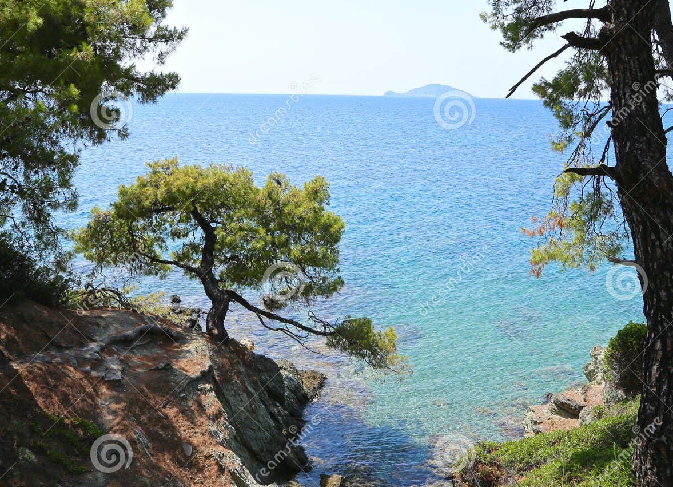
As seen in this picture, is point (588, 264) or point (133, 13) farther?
point (588, 264)

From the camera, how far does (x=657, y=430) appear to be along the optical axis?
563 cm

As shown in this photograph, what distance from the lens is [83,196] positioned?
125 feet

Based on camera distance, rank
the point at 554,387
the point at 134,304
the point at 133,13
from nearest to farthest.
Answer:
the point at 133,13 → the point at 134,304 → the point at 554,387

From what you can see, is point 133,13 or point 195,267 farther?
point 195,267

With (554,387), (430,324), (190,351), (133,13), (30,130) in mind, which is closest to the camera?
(30,130)

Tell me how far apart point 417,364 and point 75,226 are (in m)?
20.6

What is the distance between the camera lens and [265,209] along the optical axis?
15.0m

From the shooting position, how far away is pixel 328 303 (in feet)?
83.6

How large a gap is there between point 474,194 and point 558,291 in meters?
23.3

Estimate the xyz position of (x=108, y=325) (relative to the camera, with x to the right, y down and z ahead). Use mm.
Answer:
(-5024, 1807, 13732)

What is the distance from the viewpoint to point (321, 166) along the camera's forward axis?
61.8m

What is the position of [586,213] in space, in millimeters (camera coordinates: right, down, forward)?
(5589, -661, 13076)

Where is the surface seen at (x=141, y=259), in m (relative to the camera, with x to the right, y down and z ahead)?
(-4.92, 0.39, 15.56)

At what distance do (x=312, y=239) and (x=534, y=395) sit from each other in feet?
29.5

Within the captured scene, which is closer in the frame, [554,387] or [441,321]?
[554,387]

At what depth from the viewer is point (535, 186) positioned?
2065 inches

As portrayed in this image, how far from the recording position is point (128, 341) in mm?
13357

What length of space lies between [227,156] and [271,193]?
5314 cm

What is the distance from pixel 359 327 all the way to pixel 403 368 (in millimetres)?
3561

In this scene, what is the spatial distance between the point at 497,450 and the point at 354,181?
42049 millimetres

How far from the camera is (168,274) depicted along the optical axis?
28.4 metres

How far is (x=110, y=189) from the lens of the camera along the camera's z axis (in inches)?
1643
